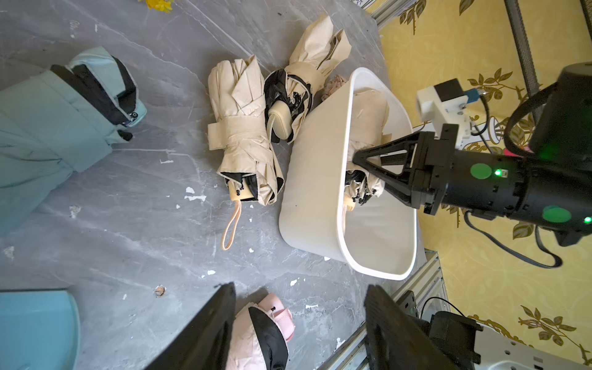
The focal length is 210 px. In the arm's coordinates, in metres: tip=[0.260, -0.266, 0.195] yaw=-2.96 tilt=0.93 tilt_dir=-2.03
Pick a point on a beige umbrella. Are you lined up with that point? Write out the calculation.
Beige umbrella: at (249, 168)
Where the gripper would land if lowered vertically: (196, 257)
Error right in the picture: about 0.035 m
Error up in the picture: about 0.092 m
Picture right, in the arm's axes = (cos(yaw), sin(yaw)) = (cos(-2.96), sin(-2.96)) = (-0.984, -0.181)
Picture up, in the arm's axes = (-sin(yaw), cos(yaw)) = (0.181, -0.984)
Move = error right * picture right + error up * picture up = 0.035 * (-0.984, -0.181) + 0.092 * (0.181, -0.984) = (-0.018, -0.097) m
Target = tip + move = (0.260, -0.266) + (-0.018, -0.097) = (0.242, -0.363) m
Length of the move = sqrt((-0.018)^2 + (-0.097)^2) = 0.099 m
Lined up (within 0.02 m)? 0.099 >= 0.02, so no
